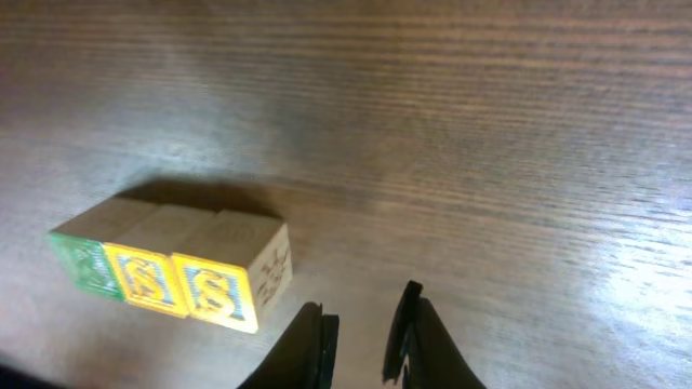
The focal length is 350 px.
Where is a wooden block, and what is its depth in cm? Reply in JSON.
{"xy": [137, 252], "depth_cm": 12.8}
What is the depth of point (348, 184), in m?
0.122
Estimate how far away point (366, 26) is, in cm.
9.7
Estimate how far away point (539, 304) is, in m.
0.120
